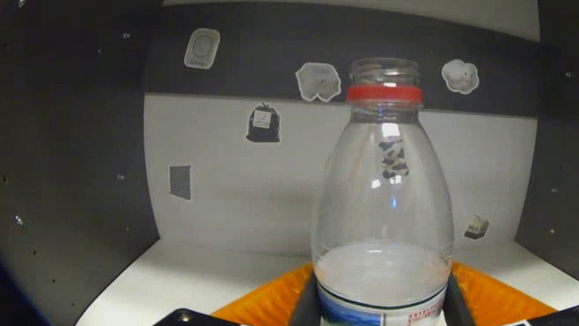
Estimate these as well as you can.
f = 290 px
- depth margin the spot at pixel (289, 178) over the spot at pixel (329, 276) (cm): 19.0
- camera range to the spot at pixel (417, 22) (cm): 23.9
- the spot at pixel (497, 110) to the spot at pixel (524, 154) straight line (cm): 8.3
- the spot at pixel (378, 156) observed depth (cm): 10.2
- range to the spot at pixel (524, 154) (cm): 26.3
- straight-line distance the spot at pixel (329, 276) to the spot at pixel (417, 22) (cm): 28.0
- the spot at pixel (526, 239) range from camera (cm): 27.1
